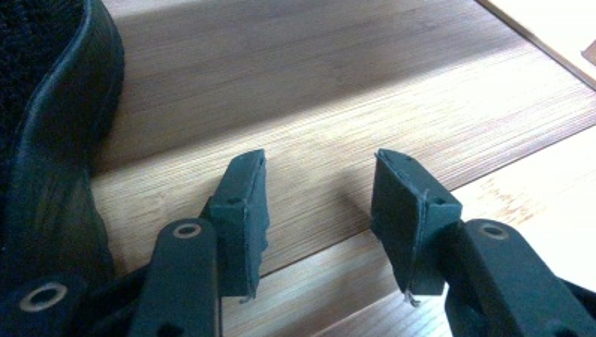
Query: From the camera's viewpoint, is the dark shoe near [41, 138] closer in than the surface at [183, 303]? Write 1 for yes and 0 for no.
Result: 0
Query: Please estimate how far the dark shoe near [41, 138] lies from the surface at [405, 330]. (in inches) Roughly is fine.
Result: 5 inches
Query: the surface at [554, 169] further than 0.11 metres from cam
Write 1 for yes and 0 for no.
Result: 1
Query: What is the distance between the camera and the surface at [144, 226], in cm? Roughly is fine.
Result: 11 centimetres
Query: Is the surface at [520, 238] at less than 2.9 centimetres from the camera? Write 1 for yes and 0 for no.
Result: 0
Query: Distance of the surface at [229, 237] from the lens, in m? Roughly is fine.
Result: 0.07 metres
